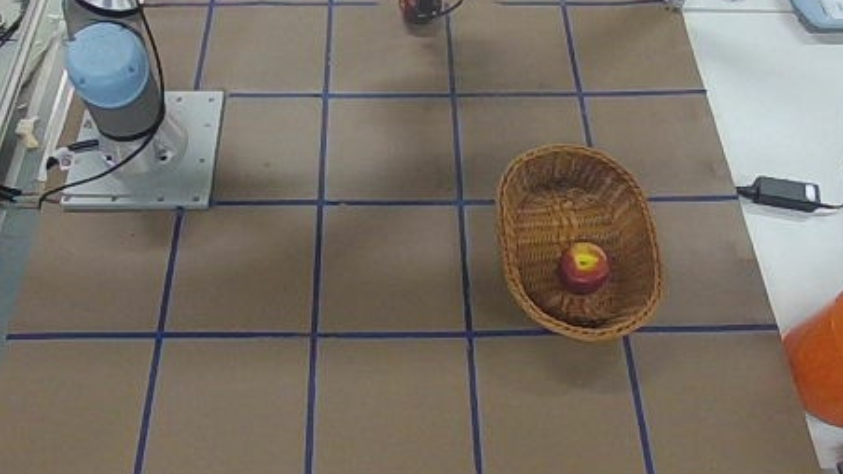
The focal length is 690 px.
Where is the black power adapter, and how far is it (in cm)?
(769, 191), 125.9 cm
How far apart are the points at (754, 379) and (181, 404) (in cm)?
84.6
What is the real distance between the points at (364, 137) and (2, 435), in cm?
73.9
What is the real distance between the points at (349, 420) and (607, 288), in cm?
44.7
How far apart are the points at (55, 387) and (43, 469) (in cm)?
11.9
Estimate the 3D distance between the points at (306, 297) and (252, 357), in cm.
12.4
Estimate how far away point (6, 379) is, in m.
1.028
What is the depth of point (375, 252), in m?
1.133
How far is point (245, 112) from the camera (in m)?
1.278
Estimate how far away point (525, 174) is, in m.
1.156
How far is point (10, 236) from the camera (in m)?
2.077
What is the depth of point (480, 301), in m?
1.088
